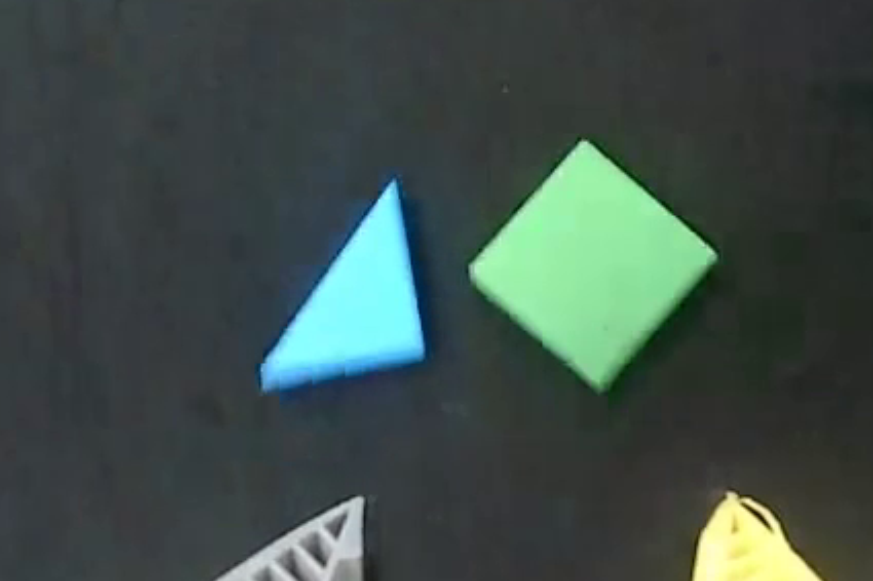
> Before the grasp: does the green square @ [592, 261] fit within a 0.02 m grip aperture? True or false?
false
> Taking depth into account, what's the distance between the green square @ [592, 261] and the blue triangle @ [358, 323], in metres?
0.047
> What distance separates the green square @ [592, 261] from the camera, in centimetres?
17.9
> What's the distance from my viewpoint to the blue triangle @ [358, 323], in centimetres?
18.4
